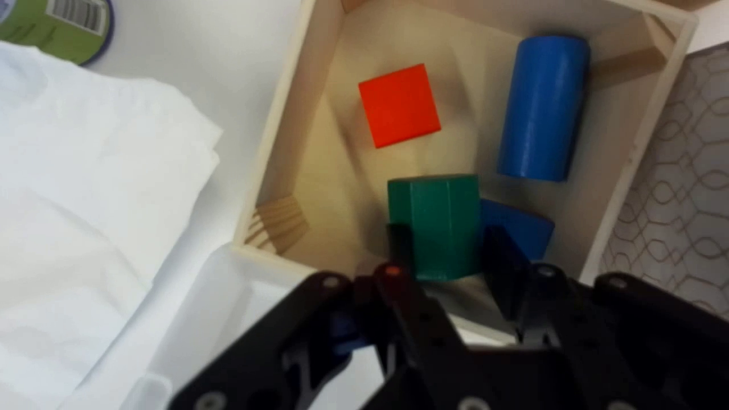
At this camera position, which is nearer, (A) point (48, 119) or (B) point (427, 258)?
(B) point (427, 258)

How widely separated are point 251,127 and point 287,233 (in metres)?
0.065

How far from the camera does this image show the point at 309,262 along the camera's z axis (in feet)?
0.626

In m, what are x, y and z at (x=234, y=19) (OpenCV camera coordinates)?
(-0.070, -0.100, 0.222)

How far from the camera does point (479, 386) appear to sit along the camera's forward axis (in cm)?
7.4

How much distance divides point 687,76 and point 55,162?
31.0 cm

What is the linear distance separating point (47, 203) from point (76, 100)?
60 mm

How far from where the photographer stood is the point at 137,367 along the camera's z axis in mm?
247

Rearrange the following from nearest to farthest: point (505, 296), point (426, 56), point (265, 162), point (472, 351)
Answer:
1. point (472, 351)
2. point (505, 296)
3. point (265, 162)
4. point (426, 56)

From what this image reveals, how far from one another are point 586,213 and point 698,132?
5.0 cm

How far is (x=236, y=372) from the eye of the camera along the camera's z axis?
0.283 ft

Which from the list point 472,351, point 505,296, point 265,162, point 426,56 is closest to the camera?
point 472,351

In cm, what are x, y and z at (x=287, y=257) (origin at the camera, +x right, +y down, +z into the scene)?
(-3.6, 2.2, 18.6)

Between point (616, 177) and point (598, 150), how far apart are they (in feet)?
0.077

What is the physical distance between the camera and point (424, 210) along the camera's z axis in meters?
0.163

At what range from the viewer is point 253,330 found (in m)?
0.099

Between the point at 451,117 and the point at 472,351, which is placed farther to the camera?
the point at 451,117

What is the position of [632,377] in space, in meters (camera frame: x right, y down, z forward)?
(0.048, 0.031, 0.076)

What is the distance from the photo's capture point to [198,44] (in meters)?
0.224

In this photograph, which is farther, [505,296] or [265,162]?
[265,162]

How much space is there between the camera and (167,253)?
9.31 inches

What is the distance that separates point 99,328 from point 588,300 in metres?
0.255

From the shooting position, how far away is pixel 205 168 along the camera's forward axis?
231mm
